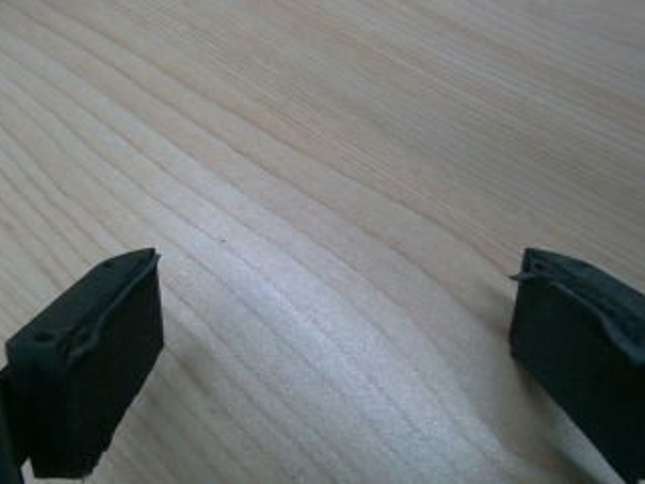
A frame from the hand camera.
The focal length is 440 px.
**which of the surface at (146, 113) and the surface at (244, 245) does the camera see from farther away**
The surface at (146, 113).

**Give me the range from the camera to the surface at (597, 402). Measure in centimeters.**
Roughly 7 cm.

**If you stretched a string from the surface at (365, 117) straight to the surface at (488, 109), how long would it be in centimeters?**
Roughly 4 cm.

